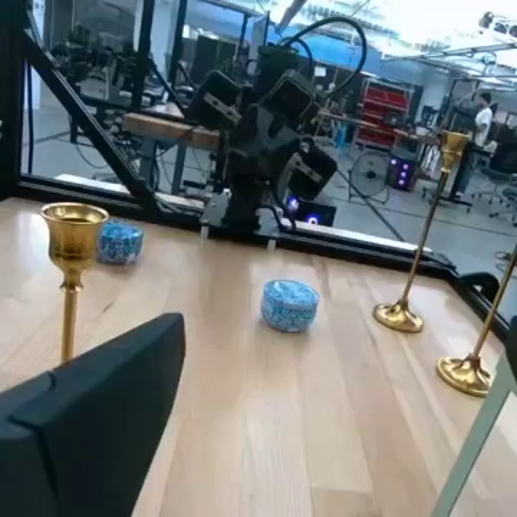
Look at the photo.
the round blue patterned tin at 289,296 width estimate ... 5.9 cm
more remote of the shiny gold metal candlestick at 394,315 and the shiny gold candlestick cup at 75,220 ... the shiny gold metal candlestick
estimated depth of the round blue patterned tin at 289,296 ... 49.8 cm
